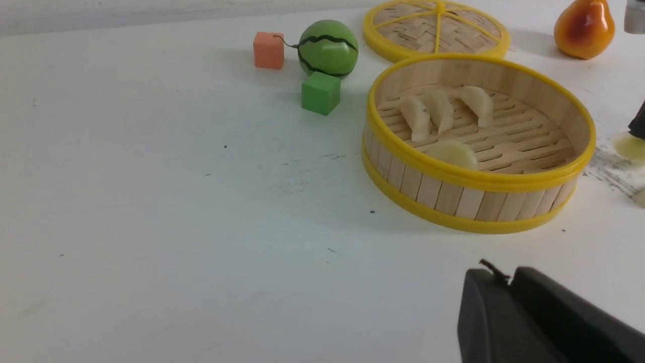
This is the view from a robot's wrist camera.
<question>Tell me how wide the basket at (502, 198) is. A rough figure will do.</question>
<answer>0.20 meters</answer>
<question>Width across the cube at (321, 86), please. A rough figure will do.</question>
<answer>0.05 meters</answer>
<question>Which one's nearer, the cube at (321, 86) or the basket at (502, 198)?</question>
<answer>the basket</answer>
